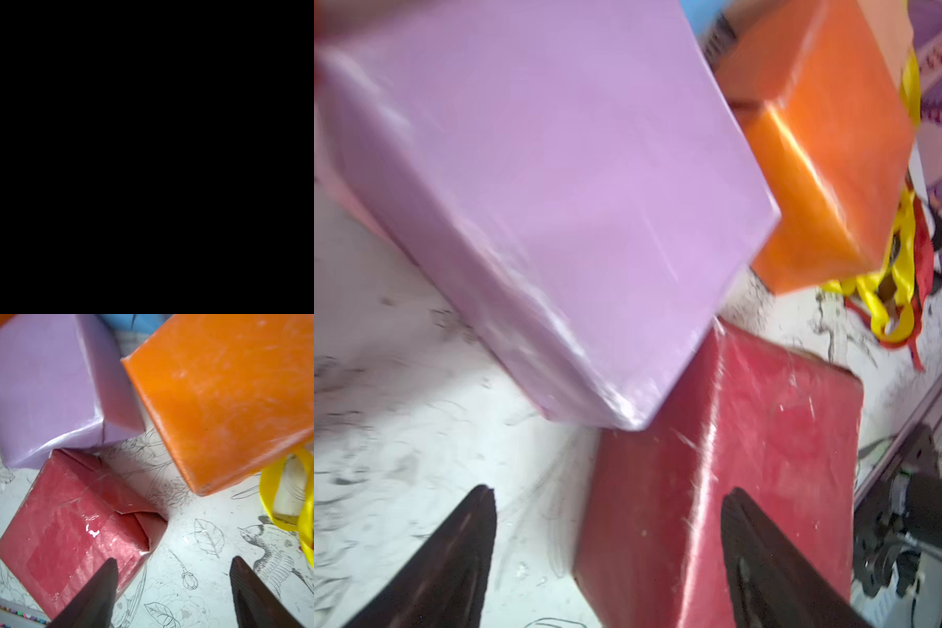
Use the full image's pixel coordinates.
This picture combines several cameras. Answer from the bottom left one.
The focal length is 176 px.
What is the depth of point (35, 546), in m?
0.181
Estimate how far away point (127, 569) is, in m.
0.158
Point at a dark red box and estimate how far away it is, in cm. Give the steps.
Position in the image: (78, 520)
Endpoints: (24, 501), (132, 580)
Apparent size = √((132 - 24)² + (580 - 501)²) = 134 px
Real size ≈ 13.3 cm
Distance = focal length × real size / apparent size = 176 × 13.3 / 134 = 17.5 cm
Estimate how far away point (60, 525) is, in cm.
17.3
